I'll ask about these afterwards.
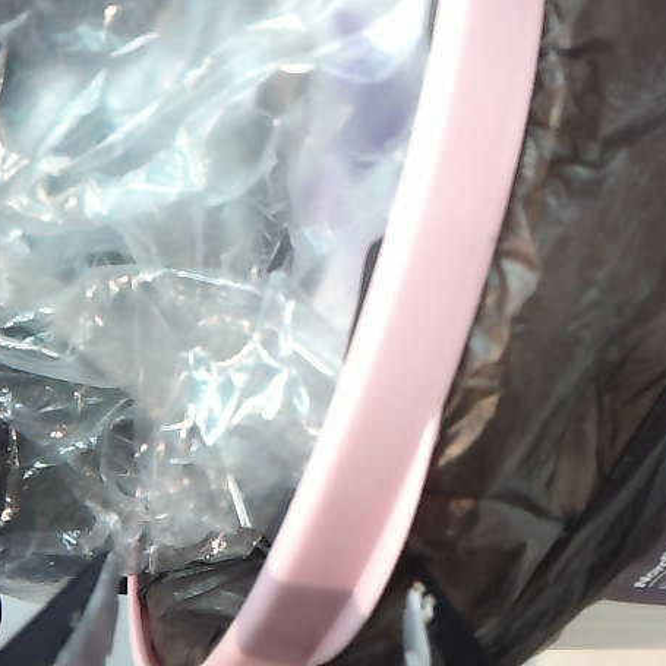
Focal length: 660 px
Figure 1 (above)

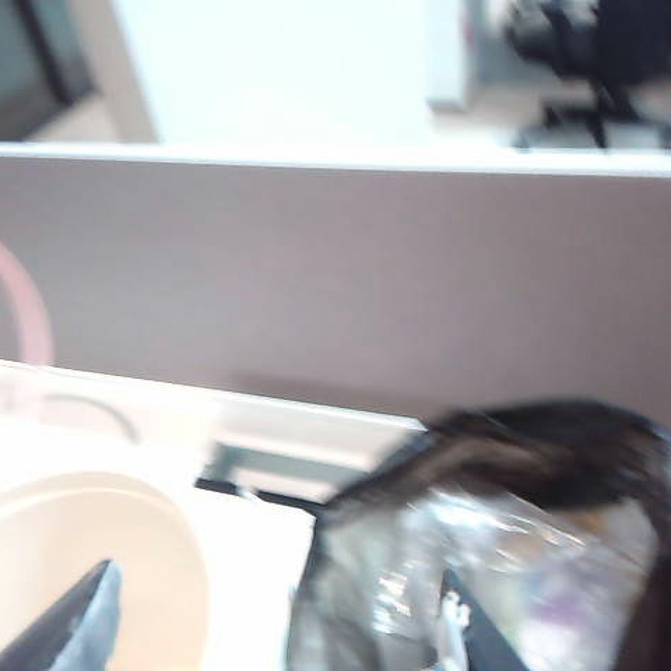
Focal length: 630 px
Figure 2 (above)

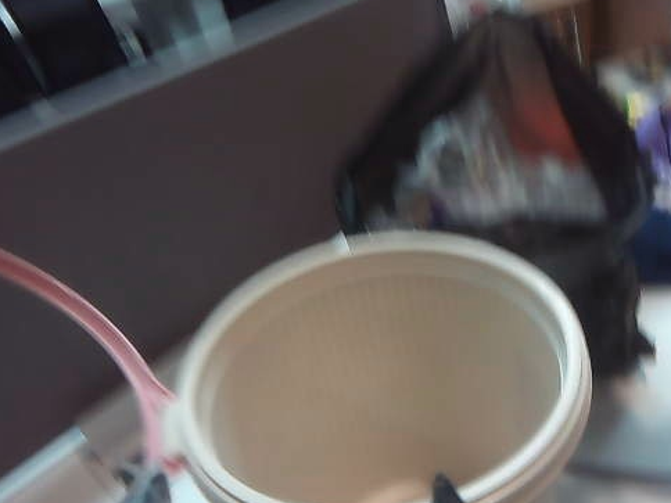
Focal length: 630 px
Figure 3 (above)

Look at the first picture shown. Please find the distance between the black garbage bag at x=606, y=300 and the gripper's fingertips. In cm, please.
Around 6.4 cm to the black garbage bag at x=606, y=300.

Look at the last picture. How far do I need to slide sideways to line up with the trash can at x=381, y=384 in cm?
2.6 cm to the right or so.

